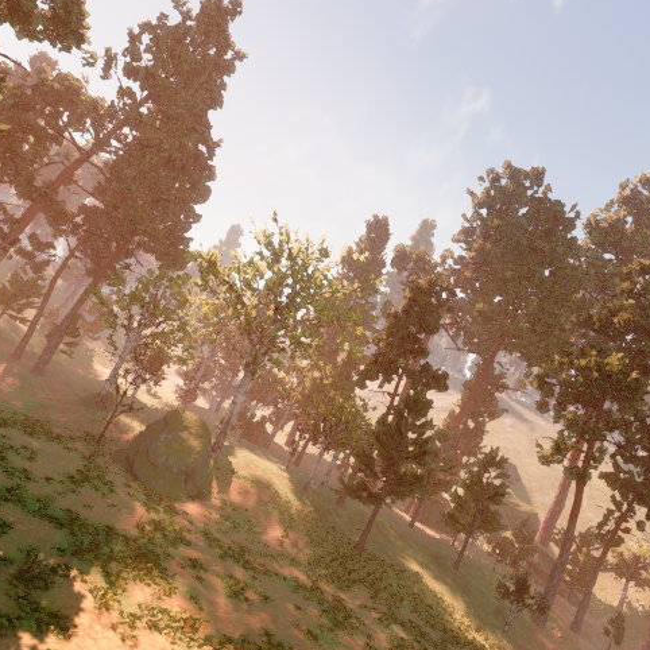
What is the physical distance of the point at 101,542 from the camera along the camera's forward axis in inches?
772

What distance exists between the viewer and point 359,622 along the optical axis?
2413 centimetres

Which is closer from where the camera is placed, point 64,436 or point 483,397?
point 64,436

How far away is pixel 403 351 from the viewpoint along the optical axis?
40.0 meters

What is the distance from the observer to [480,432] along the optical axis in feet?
196

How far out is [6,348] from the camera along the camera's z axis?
45543mm

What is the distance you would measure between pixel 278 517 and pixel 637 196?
68.5 meters

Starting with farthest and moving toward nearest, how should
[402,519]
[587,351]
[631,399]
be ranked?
[402,519] > [587,351] > [631,399]

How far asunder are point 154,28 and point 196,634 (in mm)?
51473

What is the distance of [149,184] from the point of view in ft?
139

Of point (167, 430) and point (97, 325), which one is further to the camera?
point (97, 325)

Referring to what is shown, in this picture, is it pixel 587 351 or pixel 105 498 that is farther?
pixel 587 351

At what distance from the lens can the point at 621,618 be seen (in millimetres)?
37785

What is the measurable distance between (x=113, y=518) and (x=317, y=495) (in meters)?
21.4

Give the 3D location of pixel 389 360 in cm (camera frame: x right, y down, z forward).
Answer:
(609, 339, 3965)

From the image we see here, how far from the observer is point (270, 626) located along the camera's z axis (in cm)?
2005

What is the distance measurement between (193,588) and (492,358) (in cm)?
4852

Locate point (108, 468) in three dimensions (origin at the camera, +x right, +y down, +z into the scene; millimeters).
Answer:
(-14224, 9601, 29425)

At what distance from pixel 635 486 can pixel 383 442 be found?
78.3 ft

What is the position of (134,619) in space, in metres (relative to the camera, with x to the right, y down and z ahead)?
(-6.80, 10.64, 15.74)

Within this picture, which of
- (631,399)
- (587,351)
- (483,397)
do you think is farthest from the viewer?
(483,397)

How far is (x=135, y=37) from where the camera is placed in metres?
42.4

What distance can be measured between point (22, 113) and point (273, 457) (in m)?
39.8
